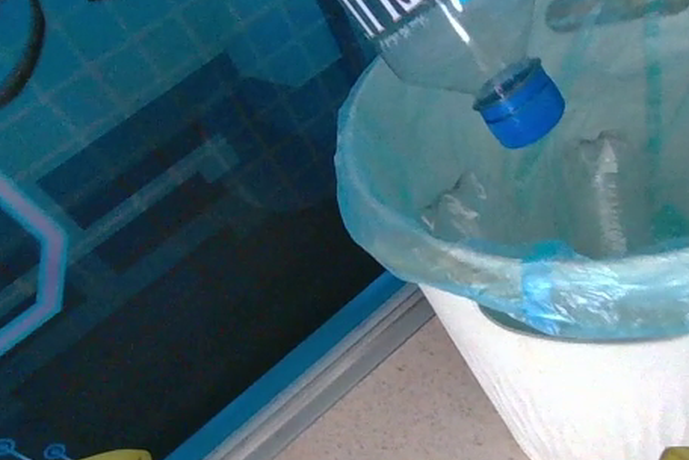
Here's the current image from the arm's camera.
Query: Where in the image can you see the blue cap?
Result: <519, 102>
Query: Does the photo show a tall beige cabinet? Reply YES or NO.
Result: NO
